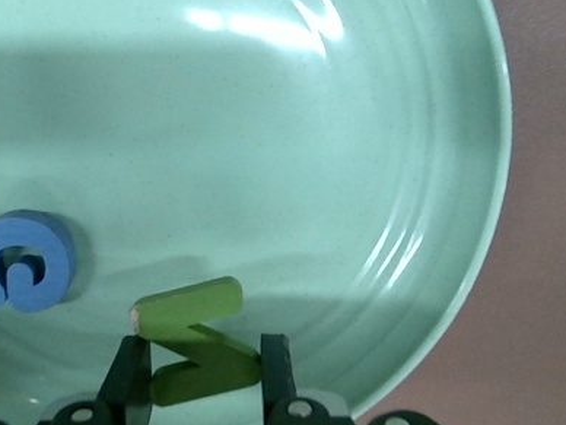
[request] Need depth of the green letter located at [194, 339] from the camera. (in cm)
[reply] about 15.3cm
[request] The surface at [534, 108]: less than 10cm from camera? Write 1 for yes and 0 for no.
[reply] 0
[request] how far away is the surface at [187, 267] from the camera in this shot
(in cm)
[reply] about 17.9cm
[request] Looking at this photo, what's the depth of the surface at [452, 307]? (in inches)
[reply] about 6.5in
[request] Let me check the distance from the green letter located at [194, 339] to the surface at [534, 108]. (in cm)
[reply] about 12.5cm
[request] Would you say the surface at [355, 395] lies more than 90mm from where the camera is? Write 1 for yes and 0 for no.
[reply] 1
